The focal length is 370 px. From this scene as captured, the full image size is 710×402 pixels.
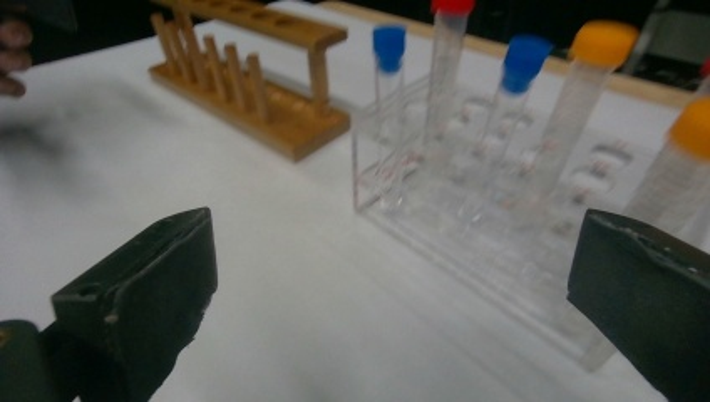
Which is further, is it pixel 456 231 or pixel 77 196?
pixel 77 196

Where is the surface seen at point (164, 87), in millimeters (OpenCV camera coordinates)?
(-206, -122, 394)

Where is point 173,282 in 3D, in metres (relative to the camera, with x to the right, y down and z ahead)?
(-0.034, 0.015, 0.068)

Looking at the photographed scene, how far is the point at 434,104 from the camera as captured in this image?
0.695ft

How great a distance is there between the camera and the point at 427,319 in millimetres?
187

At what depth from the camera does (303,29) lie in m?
0.266

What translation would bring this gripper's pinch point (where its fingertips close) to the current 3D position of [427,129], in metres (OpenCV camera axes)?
(0.030, -0.044, 0.081)

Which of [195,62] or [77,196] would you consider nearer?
[77,196]

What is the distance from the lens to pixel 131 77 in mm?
416

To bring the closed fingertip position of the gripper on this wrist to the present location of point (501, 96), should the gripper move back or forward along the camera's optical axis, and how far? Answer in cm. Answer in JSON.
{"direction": "forward", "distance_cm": 5.3}

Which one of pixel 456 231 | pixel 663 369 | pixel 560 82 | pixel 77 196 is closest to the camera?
pixel 663 369

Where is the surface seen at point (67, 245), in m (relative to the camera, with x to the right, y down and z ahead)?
(-0.183, 0.029, 0.231)

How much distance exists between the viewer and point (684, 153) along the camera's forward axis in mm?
107

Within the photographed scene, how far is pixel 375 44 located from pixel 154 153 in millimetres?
225

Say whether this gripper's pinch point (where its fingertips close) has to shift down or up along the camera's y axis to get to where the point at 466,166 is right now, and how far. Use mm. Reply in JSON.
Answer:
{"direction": "up", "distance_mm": 22}

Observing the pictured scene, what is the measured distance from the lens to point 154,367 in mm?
63

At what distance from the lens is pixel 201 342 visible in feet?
0.592

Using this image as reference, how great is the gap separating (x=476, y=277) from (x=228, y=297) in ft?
0.453

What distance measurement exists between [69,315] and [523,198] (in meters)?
0.152

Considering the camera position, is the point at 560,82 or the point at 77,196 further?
the point at 560,82

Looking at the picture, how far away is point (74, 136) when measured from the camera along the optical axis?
12.88 inches

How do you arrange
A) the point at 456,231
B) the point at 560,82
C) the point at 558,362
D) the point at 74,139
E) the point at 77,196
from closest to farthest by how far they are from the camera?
1. the point at 558,362
2. the point at 456,231
3. the point at 77,196
4. the point at 74,139
5. the point at 560,82

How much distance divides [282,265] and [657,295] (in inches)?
7.05

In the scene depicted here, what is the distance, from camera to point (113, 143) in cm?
31.8

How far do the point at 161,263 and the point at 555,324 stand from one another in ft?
0.603

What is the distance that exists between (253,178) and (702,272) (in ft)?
0.839

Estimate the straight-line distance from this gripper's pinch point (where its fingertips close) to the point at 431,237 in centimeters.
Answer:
11.7
